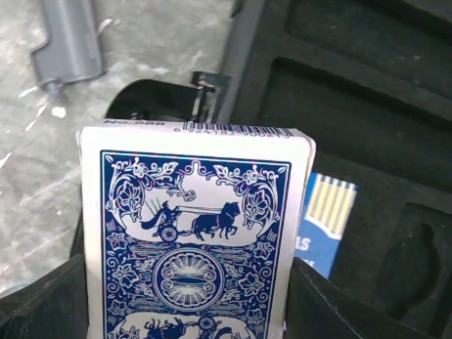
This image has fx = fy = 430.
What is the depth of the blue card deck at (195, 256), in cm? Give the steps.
Actual span ≈ 6.3 cm
Edge pixels: (85, 251), (290, 262)
Span in the image = √((290 − 85)² + (262 − 251)²) = 205 px
Depth = focal length × actual span ÷ span in the image = 430 × 6.3 ÷ 205 = 13.2 cm
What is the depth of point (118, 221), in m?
0.127
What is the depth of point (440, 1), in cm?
23.7
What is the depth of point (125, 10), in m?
0.247
